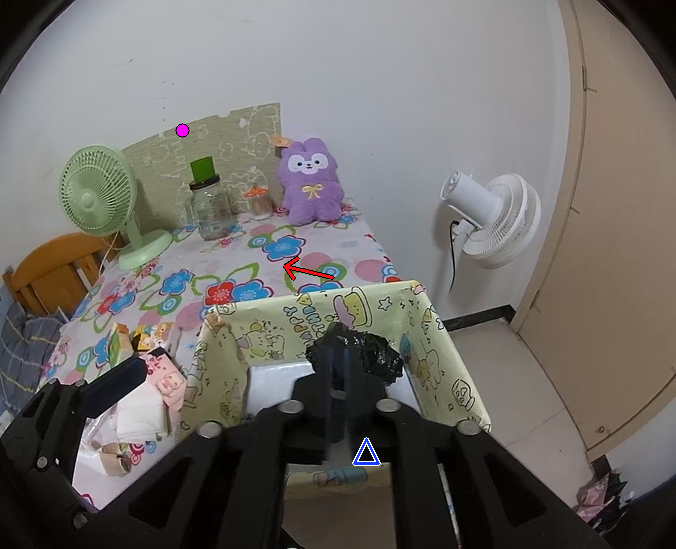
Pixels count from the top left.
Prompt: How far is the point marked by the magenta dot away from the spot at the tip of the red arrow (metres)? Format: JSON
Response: {"estimate_m": 0.469}

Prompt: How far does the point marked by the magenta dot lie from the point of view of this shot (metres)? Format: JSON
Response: {"estimate_m": 0.477}

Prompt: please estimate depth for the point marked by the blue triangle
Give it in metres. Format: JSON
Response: {"estimate_m": 0.065}

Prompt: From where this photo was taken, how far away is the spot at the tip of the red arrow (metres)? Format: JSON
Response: {"estimate_m": 0.433}

